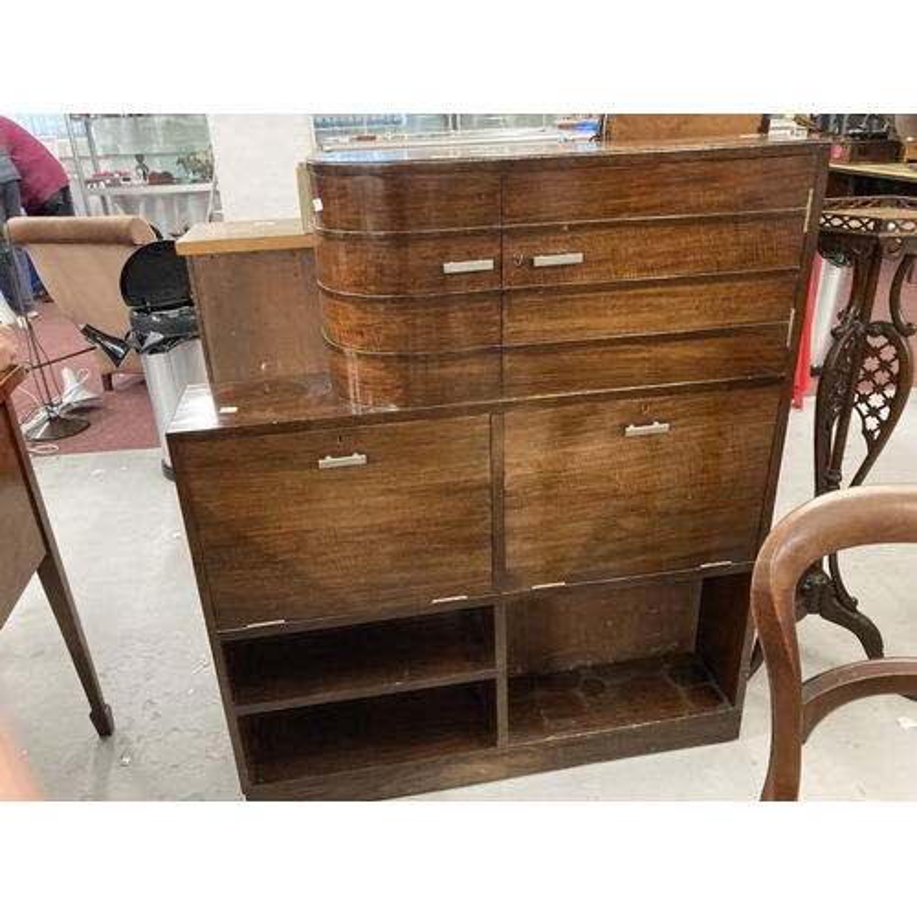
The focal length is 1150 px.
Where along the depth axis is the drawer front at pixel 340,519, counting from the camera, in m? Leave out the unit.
2.01
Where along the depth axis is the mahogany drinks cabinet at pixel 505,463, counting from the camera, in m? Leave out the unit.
2.03
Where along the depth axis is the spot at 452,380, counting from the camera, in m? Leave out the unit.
1.97
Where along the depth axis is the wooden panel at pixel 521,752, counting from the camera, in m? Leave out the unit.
2.30
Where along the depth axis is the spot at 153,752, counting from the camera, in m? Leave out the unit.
2.39
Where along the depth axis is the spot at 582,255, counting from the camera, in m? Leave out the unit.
1.91
